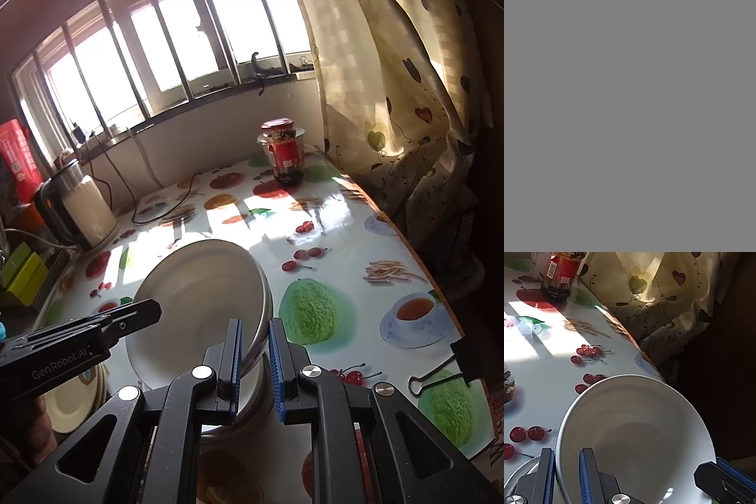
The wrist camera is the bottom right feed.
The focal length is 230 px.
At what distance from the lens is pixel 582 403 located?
133 millimetres

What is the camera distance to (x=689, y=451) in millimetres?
165

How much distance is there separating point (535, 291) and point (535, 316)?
0.100 m

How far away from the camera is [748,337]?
0.903 metres

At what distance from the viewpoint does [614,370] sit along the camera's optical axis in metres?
0.378

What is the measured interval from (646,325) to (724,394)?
55.3 cm

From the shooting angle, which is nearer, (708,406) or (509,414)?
(509,414)

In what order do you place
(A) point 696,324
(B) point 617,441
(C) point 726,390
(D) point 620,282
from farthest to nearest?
(C) point 726,390 > (A) point 696,324 > (D) point 620,282 > (B) point 617,441

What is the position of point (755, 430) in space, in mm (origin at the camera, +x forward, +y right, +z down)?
(929, 582, 212)

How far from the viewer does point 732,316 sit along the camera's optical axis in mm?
933

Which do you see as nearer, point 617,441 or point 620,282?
point 617,441

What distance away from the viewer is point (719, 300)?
950 millimetres

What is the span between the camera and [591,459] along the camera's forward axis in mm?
104

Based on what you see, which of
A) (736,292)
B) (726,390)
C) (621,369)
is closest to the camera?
(621,369)

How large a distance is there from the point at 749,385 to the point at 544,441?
3.068 feet

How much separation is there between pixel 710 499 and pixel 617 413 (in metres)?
0.089

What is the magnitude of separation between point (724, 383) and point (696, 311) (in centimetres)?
45.5

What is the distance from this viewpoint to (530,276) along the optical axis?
0.477 m

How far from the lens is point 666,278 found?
2.137 feet

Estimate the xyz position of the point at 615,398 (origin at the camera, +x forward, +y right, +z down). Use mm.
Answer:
(155, -10, 13)

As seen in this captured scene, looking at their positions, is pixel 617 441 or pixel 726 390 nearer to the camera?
pixel 617 441

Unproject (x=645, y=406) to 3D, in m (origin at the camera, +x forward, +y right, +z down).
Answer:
(0.168, 0.012, 0.020)

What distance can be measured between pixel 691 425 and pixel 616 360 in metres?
0.249
